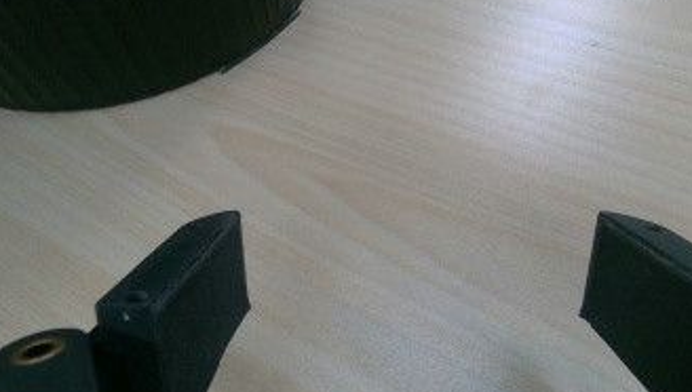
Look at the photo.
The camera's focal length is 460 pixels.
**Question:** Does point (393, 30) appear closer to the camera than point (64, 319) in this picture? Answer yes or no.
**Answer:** no

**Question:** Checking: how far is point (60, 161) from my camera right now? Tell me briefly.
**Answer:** Depth: 178 millimetres.

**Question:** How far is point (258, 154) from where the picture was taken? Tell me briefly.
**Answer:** Maybe 172 millimetres.

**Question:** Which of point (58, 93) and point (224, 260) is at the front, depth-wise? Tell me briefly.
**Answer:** Going with point (224, 260).

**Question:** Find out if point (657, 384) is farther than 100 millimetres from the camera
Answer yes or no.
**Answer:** no

